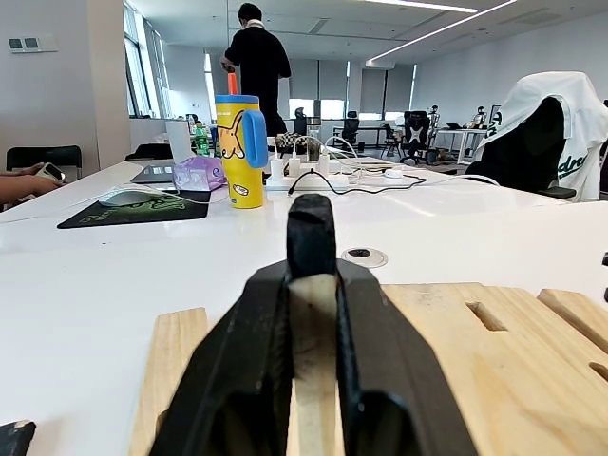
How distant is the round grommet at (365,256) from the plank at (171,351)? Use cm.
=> About 24.2 cm
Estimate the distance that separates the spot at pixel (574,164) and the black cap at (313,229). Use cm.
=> About 174.9 cm
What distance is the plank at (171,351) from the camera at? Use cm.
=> About 19.0 cm
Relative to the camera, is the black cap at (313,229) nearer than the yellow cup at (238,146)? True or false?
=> True
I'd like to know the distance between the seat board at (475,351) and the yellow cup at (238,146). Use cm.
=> About 50.8 cm
